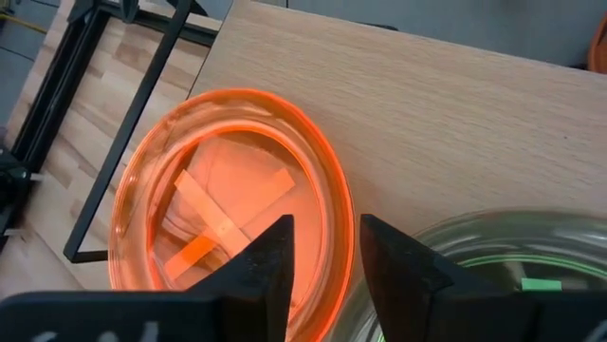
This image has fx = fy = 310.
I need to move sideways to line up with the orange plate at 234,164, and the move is 0.05 m left.
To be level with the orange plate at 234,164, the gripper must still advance 0.08 m.
